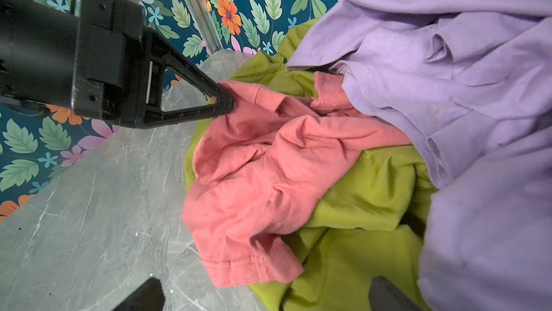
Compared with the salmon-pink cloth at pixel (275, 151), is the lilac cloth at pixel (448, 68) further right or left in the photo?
right
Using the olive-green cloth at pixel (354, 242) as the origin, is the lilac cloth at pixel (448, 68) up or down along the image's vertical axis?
up
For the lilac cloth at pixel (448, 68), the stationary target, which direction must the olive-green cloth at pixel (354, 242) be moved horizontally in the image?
right
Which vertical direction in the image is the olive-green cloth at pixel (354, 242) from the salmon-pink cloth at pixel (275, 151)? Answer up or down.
down
